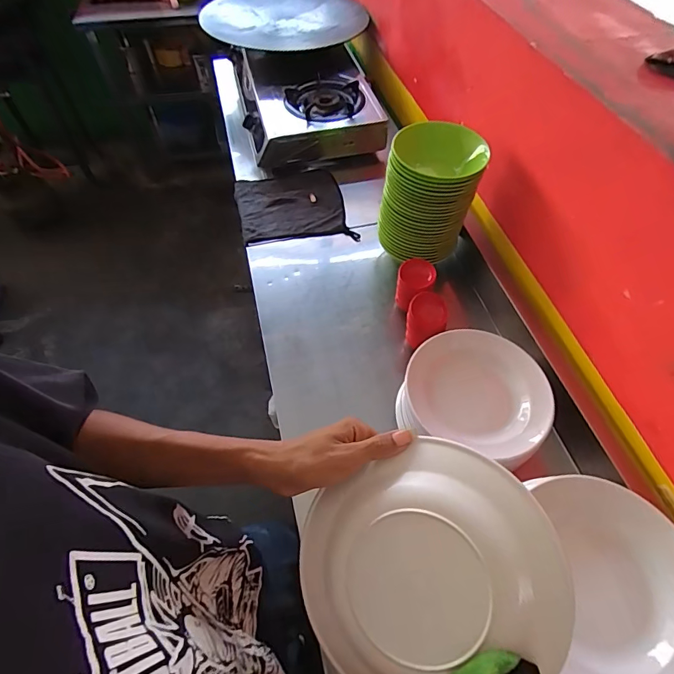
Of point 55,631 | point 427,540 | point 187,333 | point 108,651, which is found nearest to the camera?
point 55,631

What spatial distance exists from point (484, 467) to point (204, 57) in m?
2.566

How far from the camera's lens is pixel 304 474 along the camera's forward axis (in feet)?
1.178

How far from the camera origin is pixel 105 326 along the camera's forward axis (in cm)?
216.8

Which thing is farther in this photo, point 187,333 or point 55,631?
point 187,333

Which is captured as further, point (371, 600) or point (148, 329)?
point (148, 329)

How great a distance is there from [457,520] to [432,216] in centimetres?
63.7

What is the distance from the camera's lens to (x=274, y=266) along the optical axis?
999mm

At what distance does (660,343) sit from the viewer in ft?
1.834

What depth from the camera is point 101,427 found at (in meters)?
0.398

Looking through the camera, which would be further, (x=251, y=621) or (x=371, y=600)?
(x=251, y=621)

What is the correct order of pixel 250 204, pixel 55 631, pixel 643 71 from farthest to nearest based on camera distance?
pixel 250 204 → pixel 643 71 → pixel 55 631

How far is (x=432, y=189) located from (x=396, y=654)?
2.304 ft

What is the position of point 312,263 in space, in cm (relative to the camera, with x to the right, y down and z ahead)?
(-5.9, -17.7, 101.0)

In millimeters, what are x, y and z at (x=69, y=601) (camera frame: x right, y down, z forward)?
(-142, 140, 222)

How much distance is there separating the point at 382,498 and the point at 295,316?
1.969 feet

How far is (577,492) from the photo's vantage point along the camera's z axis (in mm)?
507

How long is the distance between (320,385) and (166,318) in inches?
59.49

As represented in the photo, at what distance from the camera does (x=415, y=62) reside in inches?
45.87

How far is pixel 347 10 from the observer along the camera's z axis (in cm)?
144.4

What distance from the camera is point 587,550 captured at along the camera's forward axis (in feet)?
1.577

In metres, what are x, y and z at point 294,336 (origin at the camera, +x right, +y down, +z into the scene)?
(-0.089, -0.002, 0.869)

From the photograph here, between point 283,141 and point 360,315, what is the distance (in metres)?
0.550
